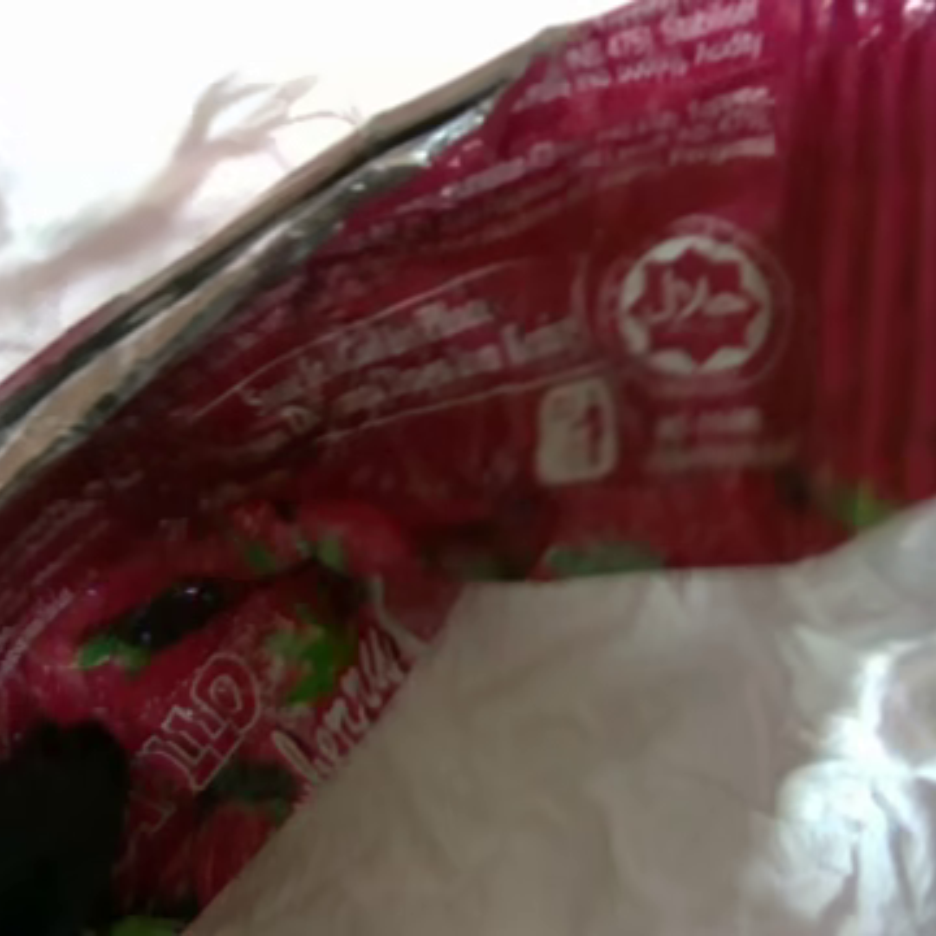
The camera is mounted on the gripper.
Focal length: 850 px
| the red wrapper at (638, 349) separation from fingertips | 54 mm. |
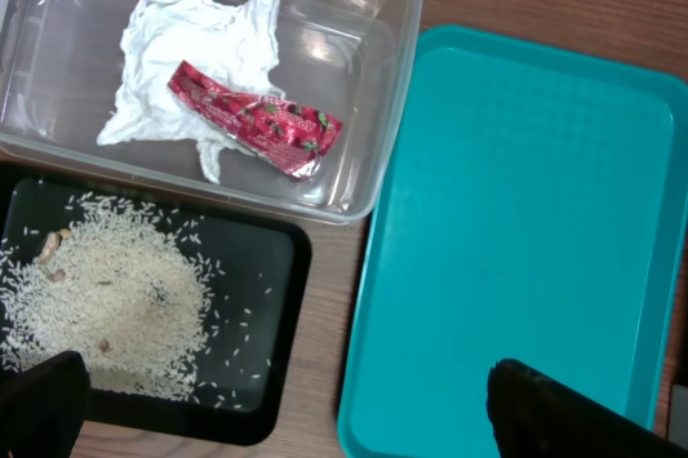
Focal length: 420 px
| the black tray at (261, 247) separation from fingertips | 282 mm. |
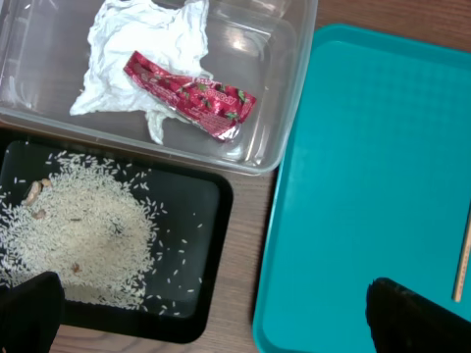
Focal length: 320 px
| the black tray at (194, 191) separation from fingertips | 282 mm. |
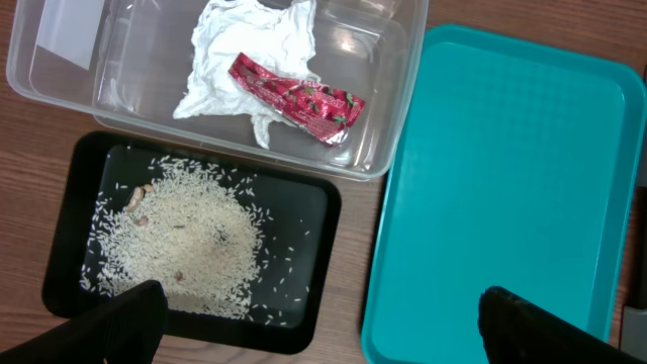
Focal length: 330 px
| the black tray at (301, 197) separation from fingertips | 282 mm. |
